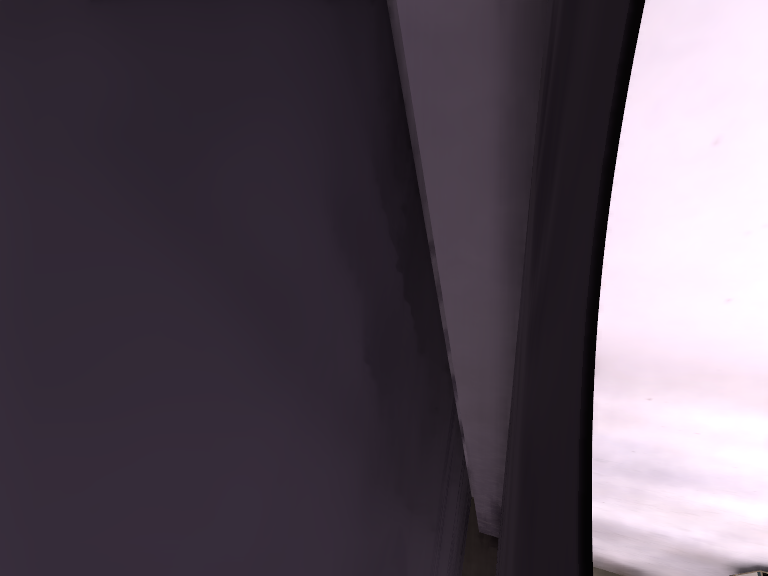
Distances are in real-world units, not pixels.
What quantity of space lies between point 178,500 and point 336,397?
0.175 meters

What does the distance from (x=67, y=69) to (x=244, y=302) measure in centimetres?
13.1

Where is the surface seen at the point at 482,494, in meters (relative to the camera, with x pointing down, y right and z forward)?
(0.731, 0.349, 1.296)

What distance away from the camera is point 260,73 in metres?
0.222

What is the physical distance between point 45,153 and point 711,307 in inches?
20.89

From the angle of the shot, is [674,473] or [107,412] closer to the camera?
[107,412]

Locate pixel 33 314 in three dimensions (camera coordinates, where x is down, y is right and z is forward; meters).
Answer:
(0.009, -0.121, 0.127)

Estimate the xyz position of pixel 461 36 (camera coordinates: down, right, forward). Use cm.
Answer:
(-18.1, 5.6, 26.4)

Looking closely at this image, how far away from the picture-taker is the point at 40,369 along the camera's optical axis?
130 millimetres

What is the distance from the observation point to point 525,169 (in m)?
0.327

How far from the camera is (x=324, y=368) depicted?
0.326m

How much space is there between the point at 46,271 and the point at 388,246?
1.164 ft

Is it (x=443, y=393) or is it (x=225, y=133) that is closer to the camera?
(x=225, y=133)

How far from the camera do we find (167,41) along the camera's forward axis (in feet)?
0.540

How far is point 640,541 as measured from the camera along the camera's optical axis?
3.847 feet

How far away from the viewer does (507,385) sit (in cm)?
63.9

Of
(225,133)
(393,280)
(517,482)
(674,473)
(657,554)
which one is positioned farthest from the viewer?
(657,554)

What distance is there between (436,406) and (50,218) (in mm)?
812

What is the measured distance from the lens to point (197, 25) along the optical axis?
179 millimetres

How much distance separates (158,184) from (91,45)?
5.3cm

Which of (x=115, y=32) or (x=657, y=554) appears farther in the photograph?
(x=657, y=554)

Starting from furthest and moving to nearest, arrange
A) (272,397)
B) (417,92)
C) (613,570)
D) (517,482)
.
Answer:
(613,570)
(417,92)
(272,397)
(517,482)

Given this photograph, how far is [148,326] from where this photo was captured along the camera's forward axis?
0.167 meters
